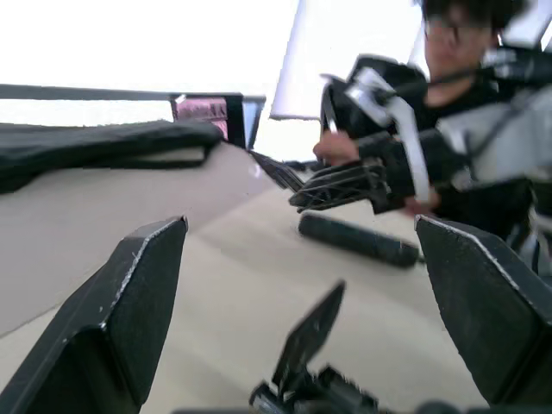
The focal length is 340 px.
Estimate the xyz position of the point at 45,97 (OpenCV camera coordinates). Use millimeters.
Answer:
(-522, -242, 764)

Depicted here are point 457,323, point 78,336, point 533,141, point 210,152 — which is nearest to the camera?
point 78,336

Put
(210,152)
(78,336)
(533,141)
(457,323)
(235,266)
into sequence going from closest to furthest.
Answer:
1. (78,336)
2. (457,323)
3. (533,141)
4. (235,266)
5. (210,152)

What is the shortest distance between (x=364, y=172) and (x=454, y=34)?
64.9 cm

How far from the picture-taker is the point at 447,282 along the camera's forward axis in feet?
0.280

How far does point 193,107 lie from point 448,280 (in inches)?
39.85

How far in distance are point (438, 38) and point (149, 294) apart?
88.9cm

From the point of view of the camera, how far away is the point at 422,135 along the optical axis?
0.280m

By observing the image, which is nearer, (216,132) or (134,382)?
(134,382)

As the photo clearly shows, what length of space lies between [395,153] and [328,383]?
18.0 cm

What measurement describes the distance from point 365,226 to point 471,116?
327mm

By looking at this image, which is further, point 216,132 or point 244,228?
point 216,132

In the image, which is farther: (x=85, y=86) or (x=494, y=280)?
(x=85, y=86)

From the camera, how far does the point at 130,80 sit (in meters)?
0.941

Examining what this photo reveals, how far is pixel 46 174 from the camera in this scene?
1.579 feet

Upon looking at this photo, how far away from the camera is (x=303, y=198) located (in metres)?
0.313

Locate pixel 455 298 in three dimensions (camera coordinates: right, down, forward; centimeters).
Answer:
(4.3, 2.3, 8.1)

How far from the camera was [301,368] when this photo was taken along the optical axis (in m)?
0.195

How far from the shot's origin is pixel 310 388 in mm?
193

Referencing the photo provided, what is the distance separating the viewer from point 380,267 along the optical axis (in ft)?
1.519

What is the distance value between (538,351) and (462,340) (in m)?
0.020

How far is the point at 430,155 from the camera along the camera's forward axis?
274 mm

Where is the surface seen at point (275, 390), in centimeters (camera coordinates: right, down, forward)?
(0.0, 11.0, 19.9)
